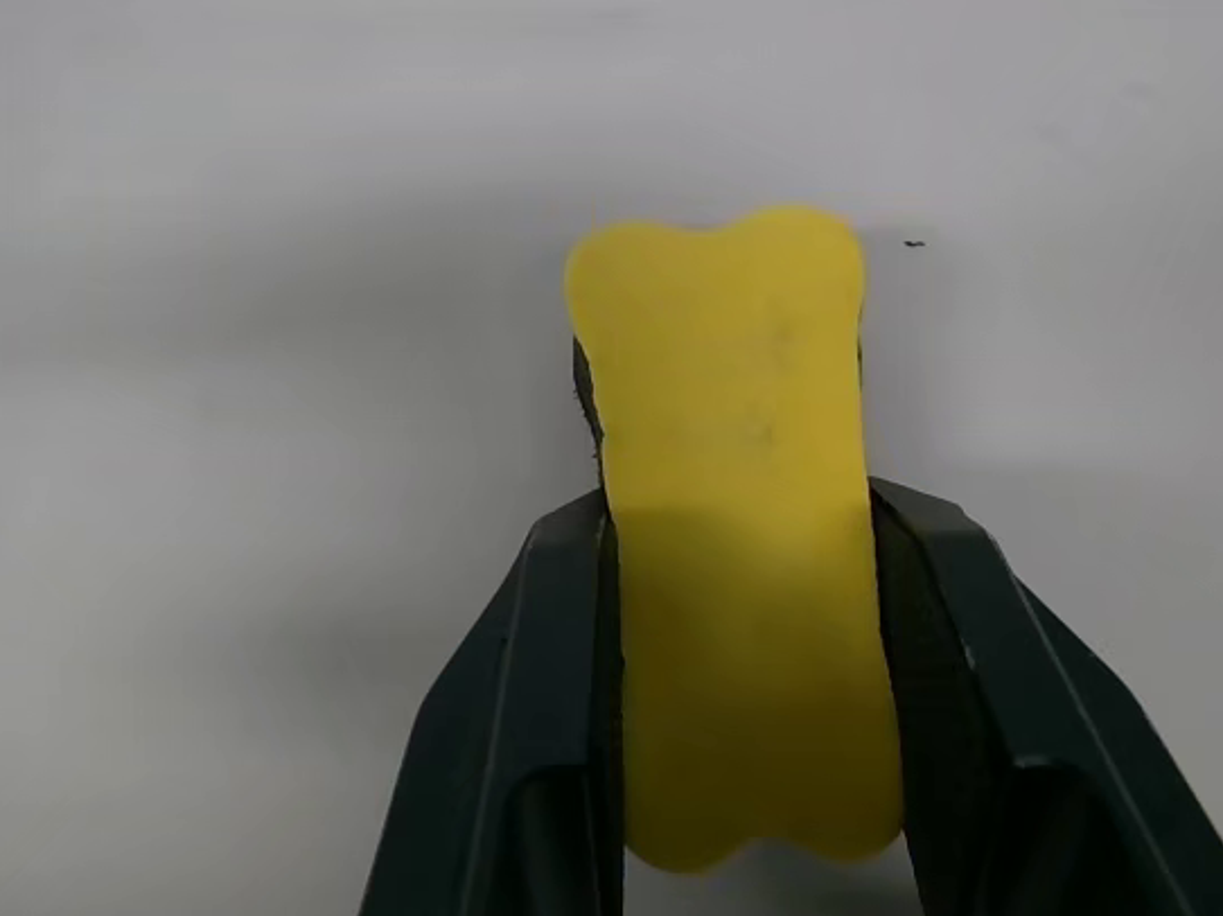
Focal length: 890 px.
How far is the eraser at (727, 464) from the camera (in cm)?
8.6
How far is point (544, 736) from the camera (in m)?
0.062
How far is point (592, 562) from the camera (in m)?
0.076
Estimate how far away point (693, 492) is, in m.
0.086
